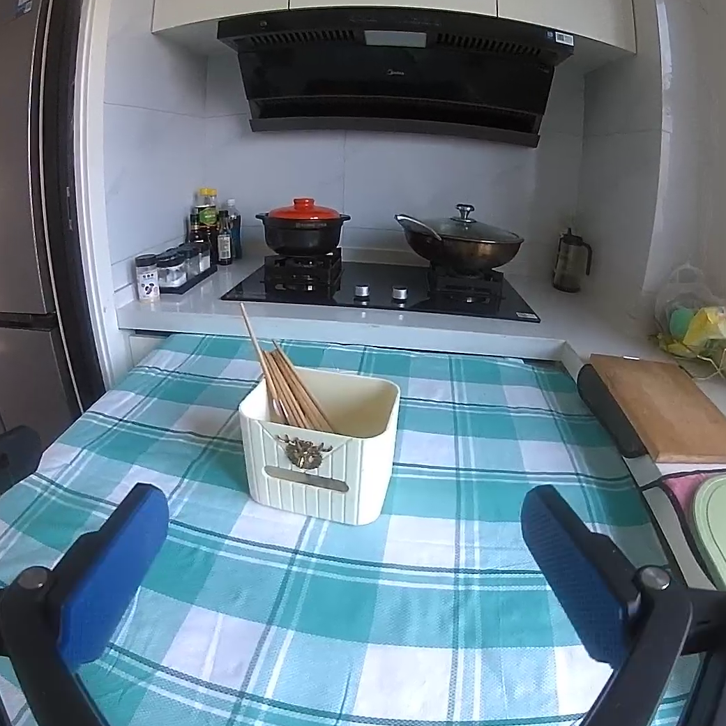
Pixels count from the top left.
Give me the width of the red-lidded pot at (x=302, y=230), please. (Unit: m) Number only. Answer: 0.200
